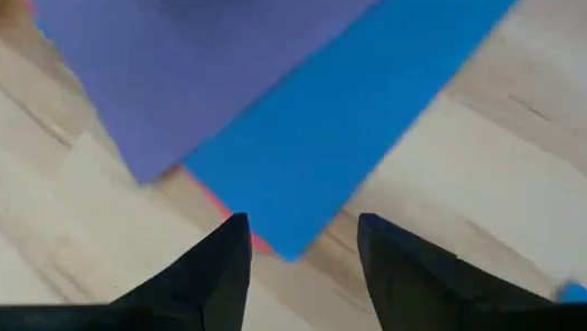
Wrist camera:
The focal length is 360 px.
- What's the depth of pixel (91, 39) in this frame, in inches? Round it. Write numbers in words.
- Nine inches.
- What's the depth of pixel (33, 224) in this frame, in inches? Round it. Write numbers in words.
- Nine inches.
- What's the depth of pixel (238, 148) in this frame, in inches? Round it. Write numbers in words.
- Eight inches.
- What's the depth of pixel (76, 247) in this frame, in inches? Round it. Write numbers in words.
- Eight inches.
